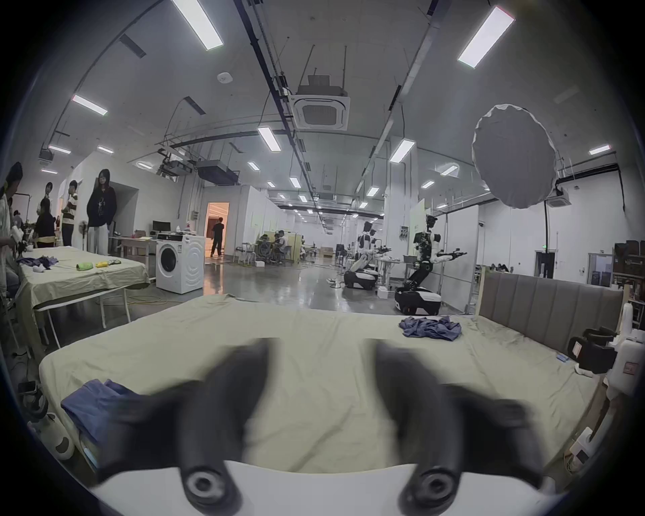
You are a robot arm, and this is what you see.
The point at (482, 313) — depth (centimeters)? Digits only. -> 106
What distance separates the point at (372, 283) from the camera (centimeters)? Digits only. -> 421
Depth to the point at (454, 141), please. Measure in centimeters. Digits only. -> 488
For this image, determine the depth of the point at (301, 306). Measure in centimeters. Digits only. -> 272
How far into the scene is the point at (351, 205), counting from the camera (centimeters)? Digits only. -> 827
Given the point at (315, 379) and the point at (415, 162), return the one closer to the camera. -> point at (315, 379)
